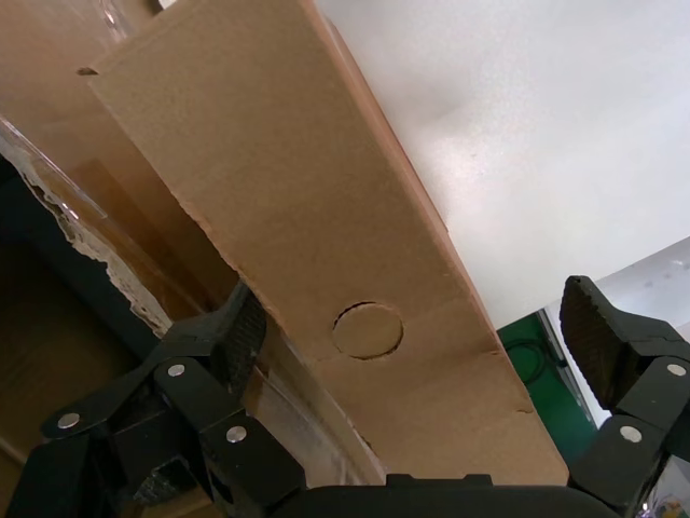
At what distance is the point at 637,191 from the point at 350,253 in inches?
9.93

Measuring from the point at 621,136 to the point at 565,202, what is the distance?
1.95 inches

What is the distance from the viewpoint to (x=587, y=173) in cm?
28.3

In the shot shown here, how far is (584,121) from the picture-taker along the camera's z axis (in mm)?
268

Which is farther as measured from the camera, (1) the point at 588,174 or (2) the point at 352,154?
(1) the point at 588,174

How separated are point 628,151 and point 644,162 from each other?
0.048ft

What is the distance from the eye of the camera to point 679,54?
0.824 feet

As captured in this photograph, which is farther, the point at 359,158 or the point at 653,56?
the point at 653,56

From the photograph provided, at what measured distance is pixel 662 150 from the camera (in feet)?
0.907

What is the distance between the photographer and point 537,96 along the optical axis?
0.261 meters

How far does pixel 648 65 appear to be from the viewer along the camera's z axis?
0.831 feet

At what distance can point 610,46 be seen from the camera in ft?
0.816

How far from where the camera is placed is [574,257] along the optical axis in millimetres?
312

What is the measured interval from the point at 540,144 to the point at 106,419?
0.263 meters

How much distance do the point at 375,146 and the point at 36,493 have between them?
94 millimetres

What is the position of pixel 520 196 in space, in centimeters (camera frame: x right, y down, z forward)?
(11.1, -3.9, 29.0)

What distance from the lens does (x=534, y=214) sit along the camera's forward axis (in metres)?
0.297

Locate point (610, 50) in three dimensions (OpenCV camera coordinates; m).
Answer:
(0.147, -0.115, 0.250)

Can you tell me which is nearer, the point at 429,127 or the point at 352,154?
the point at 352,154

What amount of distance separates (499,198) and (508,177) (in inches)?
0.55

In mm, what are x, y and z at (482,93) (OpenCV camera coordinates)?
(78, -93, 260)
